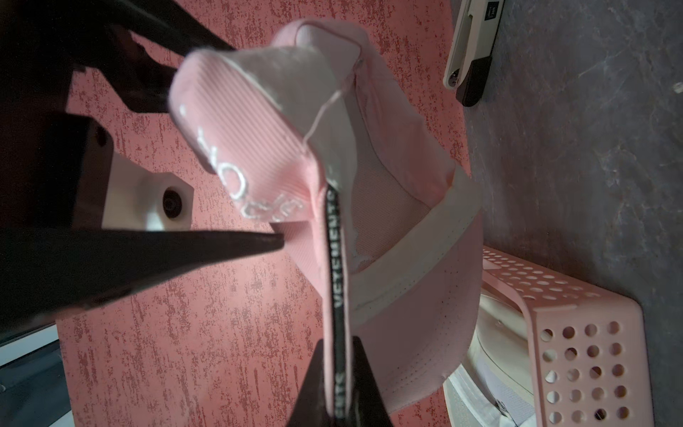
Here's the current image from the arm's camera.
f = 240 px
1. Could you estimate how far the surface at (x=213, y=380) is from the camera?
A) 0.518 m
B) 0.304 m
A)
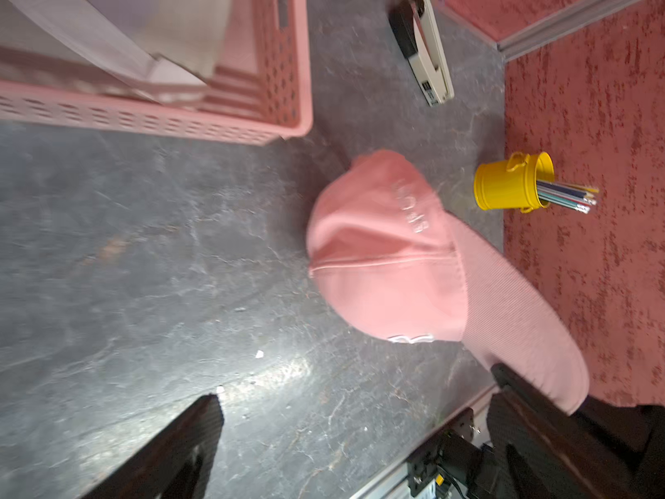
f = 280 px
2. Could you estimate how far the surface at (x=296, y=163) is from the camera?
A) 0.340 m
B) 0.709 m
A)
